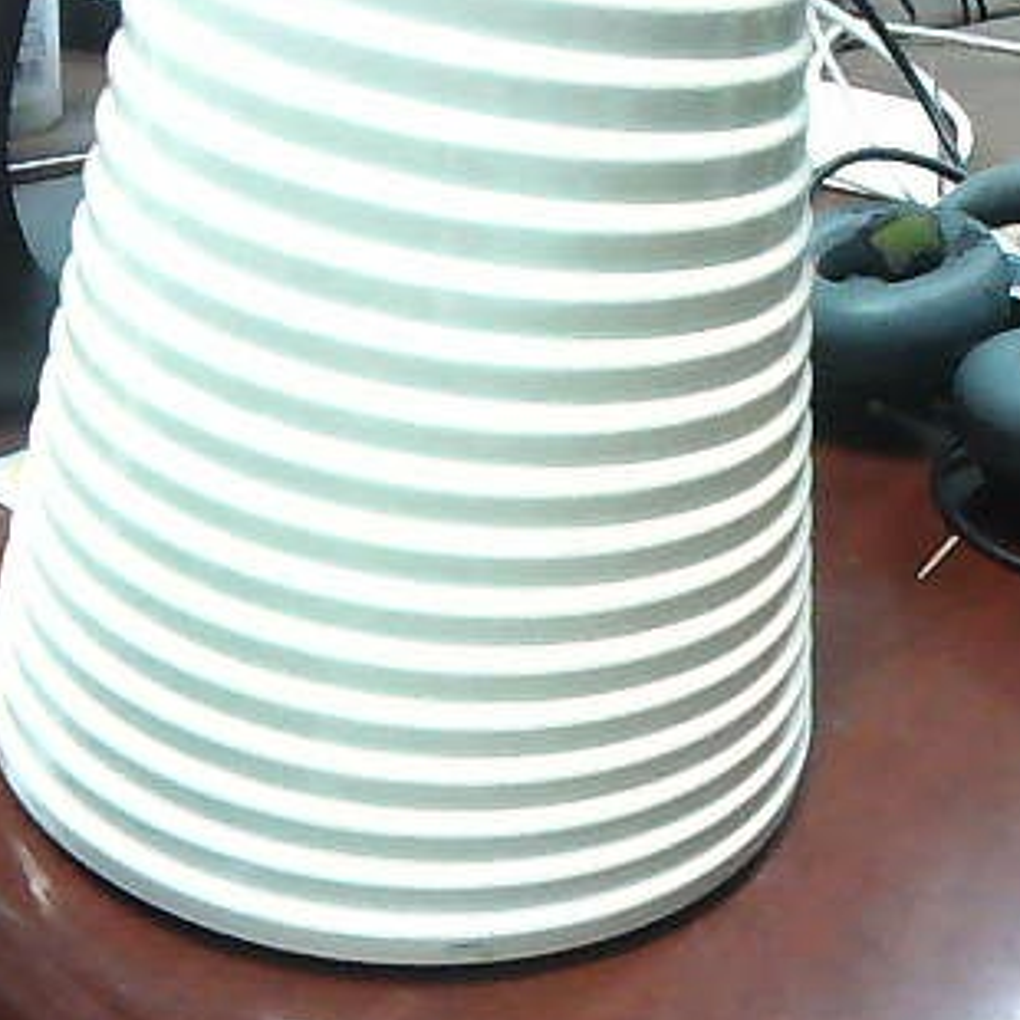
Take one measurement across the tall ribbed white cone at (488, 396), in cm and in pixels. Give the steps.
Actual span ≈ 13.1 cm
Edges: (41, 396), (807, 396)
Apparent span = 807 - 41 = 766 px
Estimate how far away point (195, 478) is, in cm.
22.9
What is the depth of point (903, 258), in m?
0.465
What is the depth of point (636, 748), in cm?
25.5
